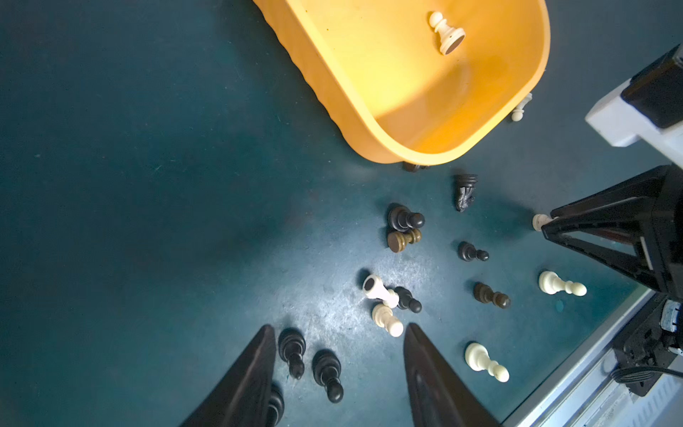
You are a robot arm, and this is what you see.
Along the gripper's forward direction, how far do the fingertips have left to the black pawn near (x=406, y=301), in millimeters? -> The remaining forward travel before the fingers are even with the black pawn near (x=406, y=301) is 76 mm.
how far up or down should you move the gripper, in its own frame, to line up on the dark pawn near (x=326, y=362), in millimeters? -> The gripper's vertical error to the dark pawn near (x=326, y=362), expressed in its own frame, is 84 mm down.
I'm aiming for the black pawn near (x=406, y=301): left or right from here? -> To reach the black pawn near (x=406, y=301), the hand has to go right.
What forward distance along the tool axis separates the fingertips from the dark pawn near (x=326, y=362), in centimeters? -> Along the tool axis, the dark pawn near (x=326, y=362) sits beyond the tool tip by 4.5 cm.
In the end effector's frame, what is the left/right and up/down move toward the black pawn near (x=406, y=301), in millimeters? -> The in-plane displacement from the gripper axis to the black pawn near (x=406, y=301) amounts to 54 mm right and 60 mm down.
